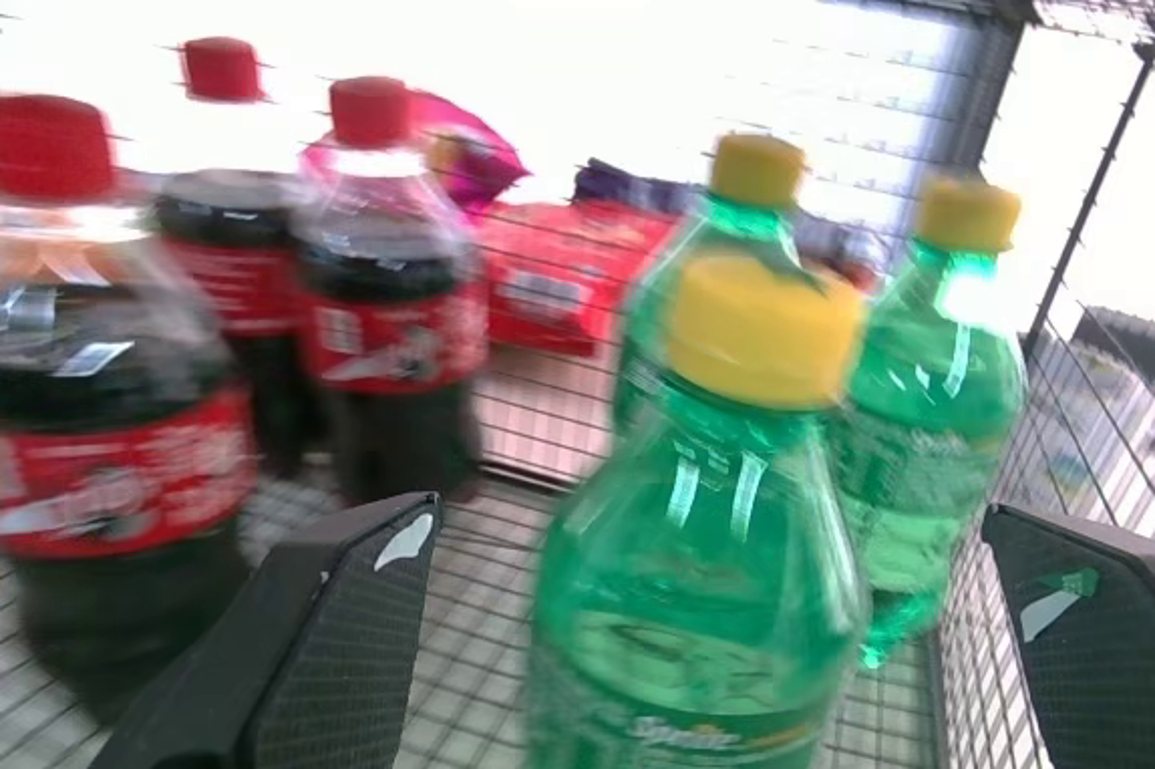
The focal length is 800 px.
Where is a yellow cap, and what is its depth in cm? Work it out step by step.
Location: (757, 337)
Edge pixels: (671, 315), (852, 350)
Size in pixels = sqrt((852 - 671)**2 + (350 - 315)**2) = 184 px
True size ~ 2.8 cm
Depth = focal length * true size / size in pixels = 800 * 2.8 / 184 = 12.2 cm
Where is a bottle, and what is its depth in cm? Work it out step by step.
Location: (699, 614)
Edge pixels: (536, 595), (860, 637)
Size in pixels = sqrt((860 - 536)**2 + (637 - 595)**2) = 327 px
True size ~ 5.6 cm
Depth = focal length * true size / size in pixels = 800 * 5.6 / 327 = 13.7 cm
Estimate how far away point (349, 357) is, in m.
0.262
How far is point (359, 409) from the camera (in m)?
0.274
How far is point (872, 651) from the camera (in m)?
0.283
